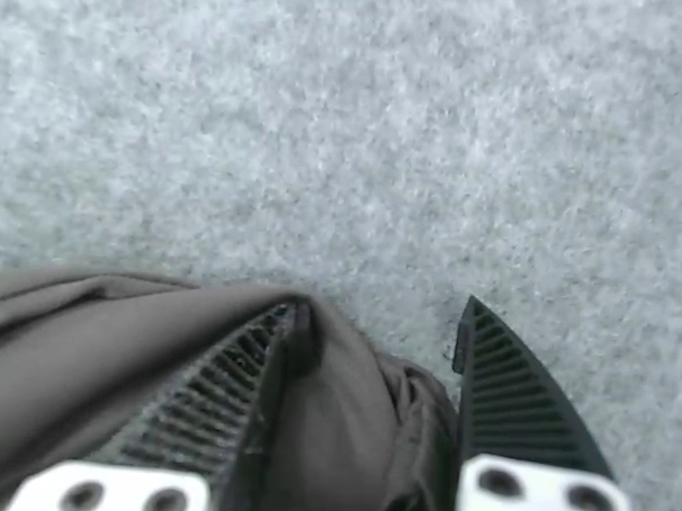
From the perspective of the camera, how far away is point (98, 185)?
14.2cm

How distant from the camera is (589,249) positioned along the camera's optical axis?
14.3 cm

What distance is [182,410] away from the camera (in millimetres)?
95

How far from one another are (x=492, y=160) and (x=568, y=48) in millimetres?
35

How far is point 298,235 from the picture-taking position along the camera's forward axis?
14.4 cm

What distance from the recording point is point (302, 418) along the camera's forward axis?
0.13 metres

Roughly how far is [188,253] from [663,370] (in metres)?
0.14

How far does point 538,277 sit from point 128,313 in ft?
0.37

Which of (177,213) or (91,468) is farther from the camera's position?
(177,213)

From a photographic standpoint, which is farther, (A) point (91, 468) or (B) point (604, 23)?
(B) point (604, 23)

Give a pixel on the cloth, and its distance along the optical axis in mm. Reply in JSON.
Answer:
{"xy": [99, 346], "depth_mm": 129}

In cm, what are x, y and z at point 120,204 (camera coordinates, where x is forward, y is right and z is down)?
(14.3, -6.1, -1.4)

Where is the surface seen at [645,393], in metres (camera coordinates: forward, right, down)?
(0.146, 0.089, 0.040)

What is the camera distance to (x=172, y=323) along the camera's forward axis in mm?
130

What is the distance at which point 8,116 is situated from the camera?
139mm

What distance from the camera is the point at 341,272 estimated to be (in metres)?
0.15

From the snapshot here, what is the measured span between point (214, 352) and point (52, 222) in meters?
0.07

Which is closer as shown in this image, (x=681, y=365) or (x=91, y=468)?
(x=91, y=468)
